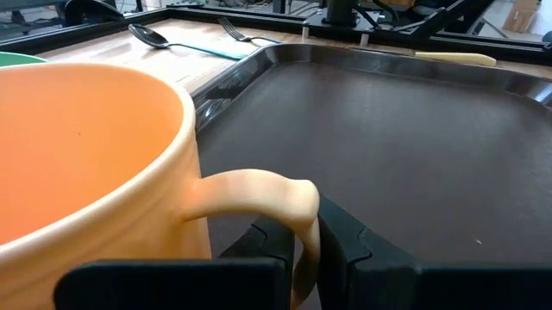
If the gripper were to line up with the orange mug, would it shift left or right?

left

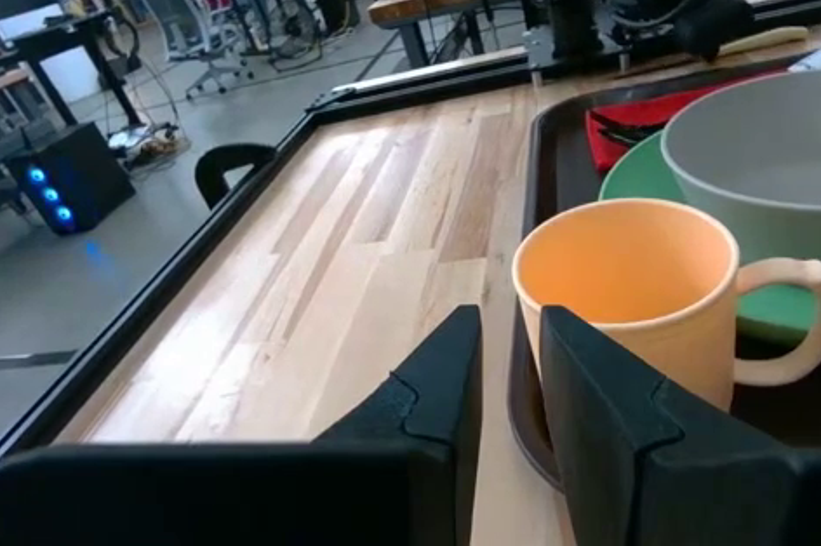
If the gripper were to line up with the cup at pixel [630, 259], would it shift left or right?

right

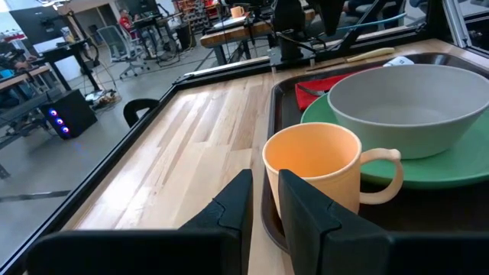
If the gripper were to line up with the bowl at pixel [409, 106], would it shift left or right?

right

